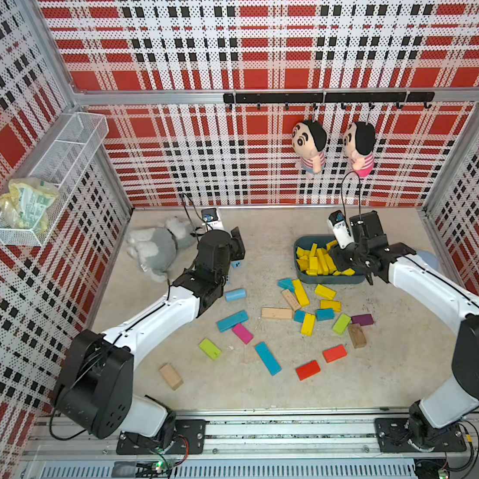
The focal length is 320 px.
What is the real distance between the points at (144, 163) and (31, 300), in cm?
56.2
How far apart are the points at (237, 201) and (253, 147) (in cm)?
27.1
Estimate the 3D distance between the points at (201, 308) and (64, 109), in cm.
72.4
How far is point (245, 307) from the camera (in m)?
0.968
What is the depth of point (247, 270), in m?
1.057
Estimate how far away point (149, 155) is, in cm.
110.0
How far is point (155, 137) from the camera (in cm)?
104.3
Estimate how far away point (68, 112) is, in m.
0.901
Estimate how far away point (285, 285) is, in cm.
99.7
